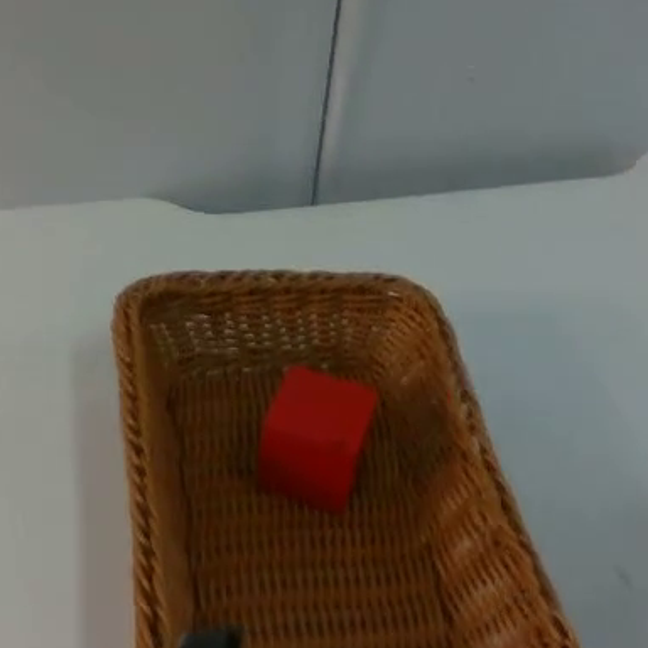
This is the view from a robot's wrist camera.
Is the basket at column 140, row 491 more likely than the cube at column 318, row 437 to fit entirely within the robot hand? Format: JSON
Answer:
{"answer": "no"}
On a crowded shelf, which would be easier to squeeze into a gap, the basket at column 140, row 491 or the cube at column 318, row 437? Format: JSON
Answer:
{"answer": "the cube"}
